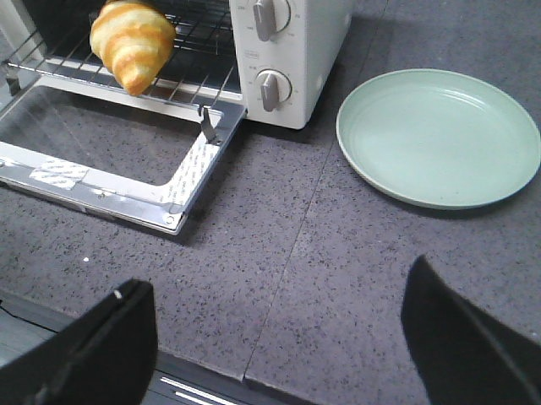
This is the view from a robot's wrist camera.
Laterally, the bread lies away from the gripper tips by 5 inches left.
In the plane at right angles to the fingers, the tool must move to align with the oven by 1 inch left and 2 inches up.
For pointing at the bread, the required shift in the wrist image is up.
